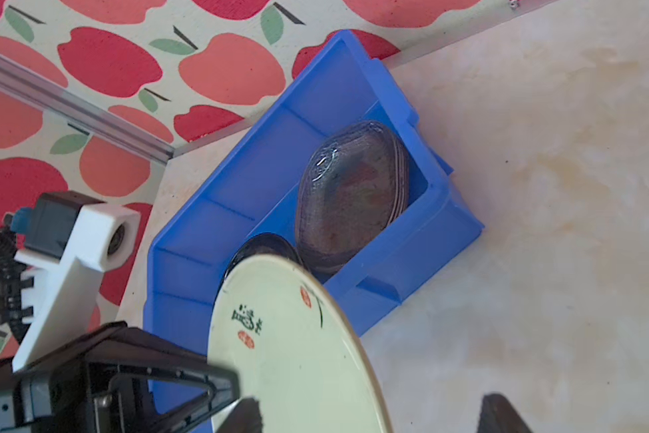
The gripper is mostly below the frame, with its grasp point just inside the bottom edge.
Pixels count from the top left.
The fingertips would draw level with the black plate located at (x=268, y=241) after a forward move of thirty-five centimetres.
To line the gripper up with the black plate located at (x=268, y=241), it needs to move eleven centimetres left.
